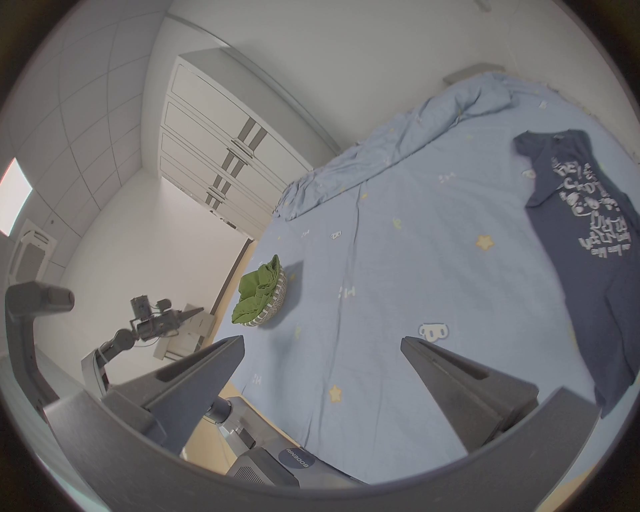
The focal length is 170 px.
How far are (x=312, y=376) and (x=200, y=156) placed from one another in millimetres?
2055

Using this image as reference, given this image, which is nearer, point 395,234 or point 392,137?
point 395,234

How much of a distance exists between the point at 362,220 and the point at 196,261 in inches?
136.34

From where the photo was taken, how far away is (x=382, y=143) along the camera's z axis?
0.65m

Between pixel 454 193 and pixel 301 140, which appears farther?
pixel 301 140

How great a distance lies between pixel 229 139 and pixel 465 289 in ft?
5.78

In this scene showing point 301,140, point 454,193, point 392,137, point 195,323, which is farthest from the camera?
point 195,323

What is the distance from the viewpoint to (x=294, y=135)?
124.5cm

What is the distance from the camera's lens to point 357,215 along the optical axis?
592mm

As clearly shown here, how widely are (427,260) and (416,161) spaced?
1.357 ft

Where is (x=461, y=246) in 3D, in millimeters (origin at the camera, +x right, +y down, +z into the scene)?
(286, -20, 284)

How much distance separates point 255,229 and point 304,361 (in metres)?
2.20

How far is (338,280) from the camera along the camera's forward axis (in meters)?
0.48

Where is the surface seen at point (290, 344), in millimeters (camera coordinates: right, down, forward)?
(-84, 260, 469)

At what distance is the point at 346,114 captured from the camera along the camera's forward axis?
129.0 cm

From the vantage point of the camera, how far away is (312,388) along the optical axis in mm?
337

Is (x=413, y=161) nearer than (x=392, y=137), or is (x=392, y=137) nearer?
(x=413, y=161)

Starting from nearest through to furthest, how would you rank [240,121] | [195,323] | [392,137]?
[392,137]
[240,121]
[195,323]

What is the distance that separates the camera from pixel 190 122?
106.6cm

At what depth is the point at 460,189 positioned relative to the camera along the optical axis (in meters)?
0.34

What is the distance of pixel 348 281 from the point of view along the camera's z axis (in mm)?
457

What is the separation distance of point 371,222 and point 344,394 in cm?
46.2

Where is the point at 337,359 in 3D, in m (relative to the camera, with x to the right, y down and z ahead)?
(0.041, 0.229, 0.345)
